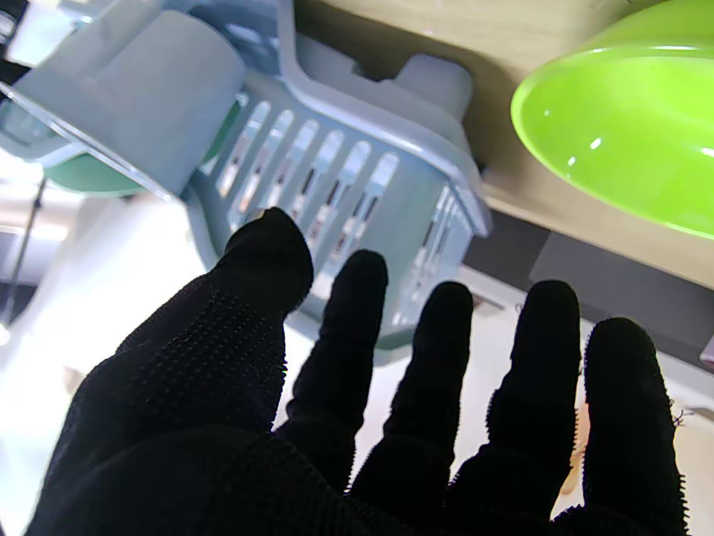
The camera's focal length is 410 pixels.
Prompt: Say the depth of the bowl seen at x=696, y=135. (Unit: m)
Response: 0.182

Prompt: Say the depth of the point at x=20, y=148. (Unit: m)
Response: 0.355

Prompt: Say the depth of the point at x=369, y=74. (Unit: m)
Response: 0.333

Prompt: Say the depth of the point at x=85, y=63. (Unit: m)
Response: 0.254

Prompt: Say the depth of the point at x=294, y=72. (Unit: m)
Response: 0.263

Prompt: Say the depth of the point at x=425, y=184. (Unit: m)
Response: 0.256

